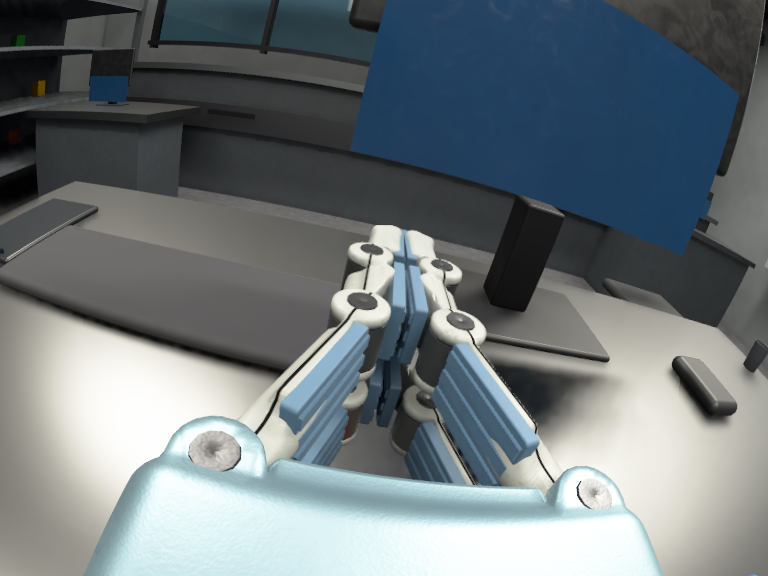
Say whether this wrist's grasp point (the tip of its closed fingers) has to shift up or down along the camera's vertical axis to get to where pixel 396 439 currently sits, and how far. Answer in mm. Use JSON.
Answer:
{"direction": "down", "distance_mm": 42}

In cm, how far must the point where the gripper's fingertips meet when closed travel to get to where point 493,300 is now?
42.2

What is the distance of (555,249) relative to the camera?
122.27 inches

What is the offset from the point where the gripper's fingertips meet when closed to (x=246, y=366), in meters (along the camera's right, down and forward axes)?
(-0.132, 0.069, 0.192)

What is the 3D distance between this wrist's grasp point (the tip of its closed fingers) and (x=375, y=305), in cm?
5.6

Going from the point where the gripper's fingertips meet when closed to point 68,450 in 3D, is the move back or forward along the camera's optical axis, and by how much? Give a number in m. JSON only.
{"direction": "forward", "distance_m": 0.051}

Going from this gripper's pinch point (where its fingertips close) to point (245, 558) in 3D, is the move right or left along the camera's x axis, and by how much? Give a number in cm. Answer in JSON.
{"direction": "left", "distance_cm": 1.8}

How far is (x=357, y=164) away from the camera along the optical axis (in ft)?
9.227

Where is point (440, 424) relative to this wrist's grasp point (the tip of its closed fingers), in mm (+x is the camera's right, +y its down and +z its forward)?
(13, 34, -47)

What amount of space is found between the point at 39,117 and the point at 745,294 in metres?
6.777

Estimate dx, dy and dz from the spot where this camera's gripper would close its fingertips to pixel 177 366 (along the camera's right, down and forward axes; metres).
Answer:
(-0.193, 0.068, 0.165)

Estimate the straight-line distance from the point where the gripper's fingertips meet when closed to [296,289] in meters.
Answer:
0.318

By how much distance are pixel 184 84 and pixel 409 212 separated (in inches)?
83.71

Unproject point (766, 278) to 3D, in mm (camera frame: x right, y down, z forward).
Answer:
(4311, -107, 2786)

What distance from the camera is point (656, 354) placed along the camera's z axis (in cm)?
56.5

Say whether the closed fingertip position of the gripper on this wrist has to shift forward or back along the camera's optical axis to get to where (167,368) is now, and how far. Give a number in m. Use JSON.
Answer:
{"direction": "forward", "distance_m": 0.159}

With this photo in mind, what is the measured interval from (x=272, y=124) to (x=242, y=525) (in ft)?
9.708

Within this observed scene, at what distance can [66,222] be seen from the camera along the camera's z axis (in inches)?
18.09

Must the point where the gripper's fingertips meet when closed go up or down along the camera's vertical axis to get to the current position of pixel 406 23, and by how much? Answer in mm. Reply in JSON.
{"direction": "up", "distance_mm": 306}

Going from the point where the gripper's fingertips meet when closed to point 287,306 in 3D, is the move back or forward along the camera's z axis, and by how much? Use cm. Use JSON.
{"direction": "forward", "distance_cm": 26.4}
